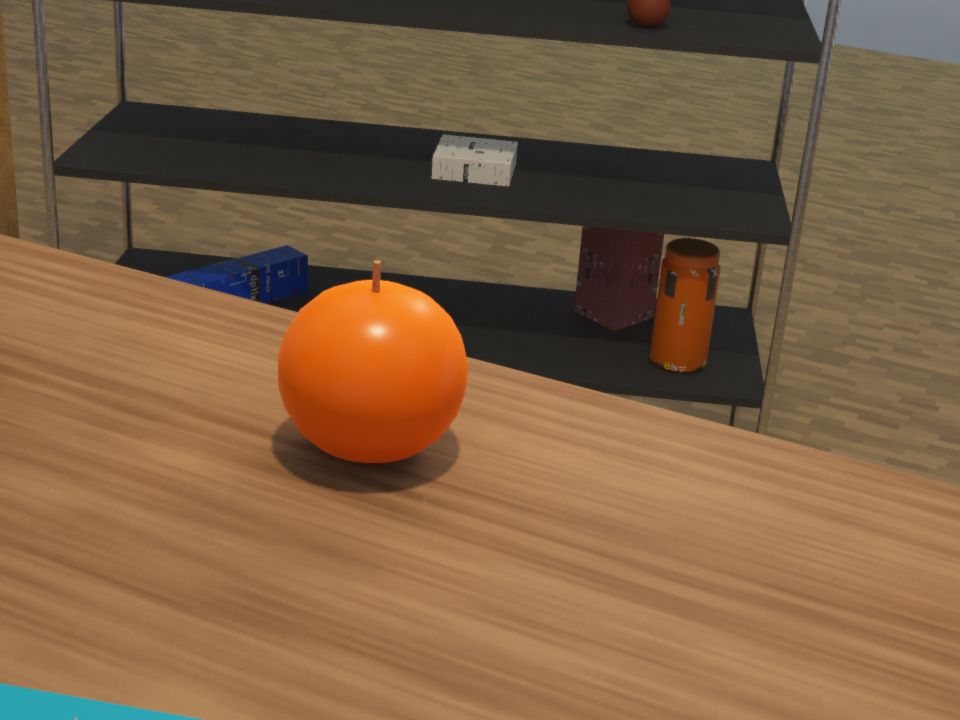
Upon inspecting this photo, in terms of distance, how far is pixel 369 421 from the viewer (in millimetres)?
456

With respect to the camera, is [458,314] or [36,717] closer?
[36,717]

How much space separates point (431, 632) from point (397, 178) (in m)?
1.22

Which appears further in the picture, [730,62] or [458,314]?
[730,62]

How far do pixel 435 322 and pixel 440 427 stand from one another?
3.4 cm

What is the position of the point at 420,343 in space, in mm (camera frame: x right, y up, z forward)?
(-18, 5, 459)

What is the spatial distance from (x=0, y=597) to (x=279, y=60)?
386.8 cm

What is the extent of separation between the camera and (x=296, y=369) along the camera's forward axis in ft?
1.52

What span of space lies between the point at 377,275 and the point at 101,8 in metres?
4.36

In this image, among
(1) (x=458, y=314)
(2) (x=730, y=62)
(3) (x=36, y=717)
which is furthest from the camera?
(2) (x=730, y=62)

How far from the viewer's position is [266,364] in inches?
21.47

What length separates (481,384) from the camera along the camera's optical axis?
1.778ft

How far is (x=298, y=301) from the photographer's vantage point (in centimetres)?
175.4

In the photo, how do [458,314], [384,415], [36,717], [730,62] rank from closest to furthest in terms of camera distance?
[36,717] → [384,415] → [458,314] → [730,62]

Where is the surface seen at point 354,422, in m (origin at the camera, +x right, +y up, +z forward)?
(-0.039, -0.019, 0.457)

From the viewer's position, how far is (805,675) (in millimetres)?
400

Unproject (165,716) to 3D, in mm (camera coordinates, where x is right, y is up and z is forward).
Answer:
(-68, -77, 318)

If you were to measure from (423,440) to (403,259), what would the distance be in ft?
8.04

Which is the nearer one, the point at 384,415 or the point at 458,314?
the point at 384,415

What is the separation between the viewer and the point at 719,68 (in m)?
4.38

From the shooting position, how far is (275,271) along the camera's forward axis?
68.24 inches

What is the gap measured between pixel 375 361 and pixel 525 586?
8.3 cm

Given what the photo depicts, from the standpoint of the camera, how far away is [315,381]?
17.99 inches
